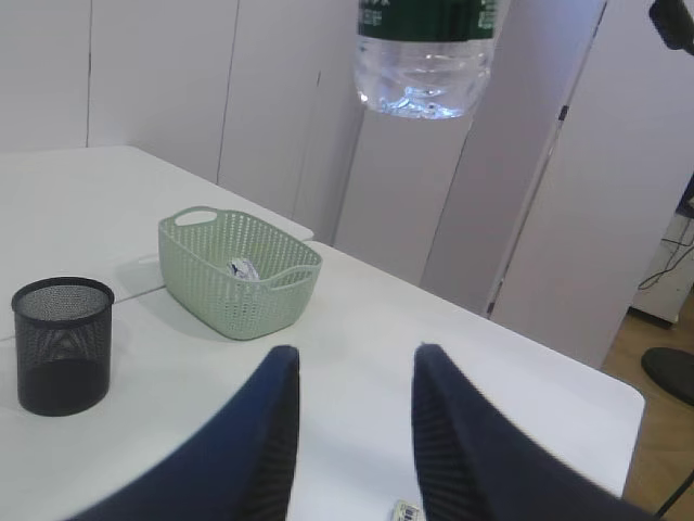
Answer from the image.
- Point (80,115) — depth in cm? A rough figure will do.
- 115cm.
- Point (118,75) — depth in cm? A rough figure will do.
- 118cm.
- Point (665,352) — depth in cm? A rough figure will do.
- 224cm.
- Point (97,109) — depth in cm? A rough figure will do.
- 117cm.
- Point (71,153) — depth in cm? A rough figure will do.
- 113cm.
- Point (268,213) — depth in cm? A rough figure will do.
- 107cm.
